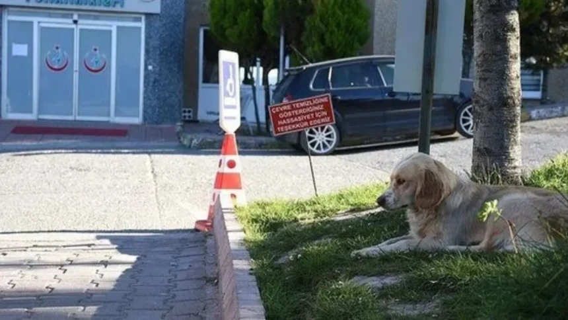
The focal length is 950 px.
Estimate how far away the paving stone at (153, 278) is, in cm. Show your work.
Edges: (139, 282), (170, 276)
Actual span ≈ 24.1 cm
Span in the image = √((170 − 139)² + (282 − 276)²) = 32 px
Distance from the camera = focal length × actual span / span in the image = 950 × 24.1 / 32 = 715.5 cm
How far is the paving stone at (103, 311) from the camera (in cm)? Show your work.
Edges: (87, 315), (126, 311)
Actual span ≈ 25.9 cm
Span in the image = √((126 − 87)² + (315 − 311)²) = 39 px
Distance from the camera = focal length × actual span / span in the image = 950 × 25.9 / 39 = 630.9 cm
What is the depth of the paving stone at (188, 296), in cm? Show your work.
Edges: (173, 295), (204, 294)
Actual span ≈ 21.9 cm
Span in the image = √((204 − 173)² + (295 − 294)²) = 31 px
Distance from the camera = focal length × actual span / span in the image = 950 × 21.9 / 31 = 671.1 cm
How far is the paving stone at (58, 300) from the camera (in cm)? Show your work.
Edges: (36, 299), (85, 298)
Actual span ≈ 33.4 cm
Span in the image = √((85 − 36)² + (299 − 298)²) = 49 px
Distance from the camera = focal length × actual span / span in the image = 950 × 33.4 / 49 = 647.6 cm
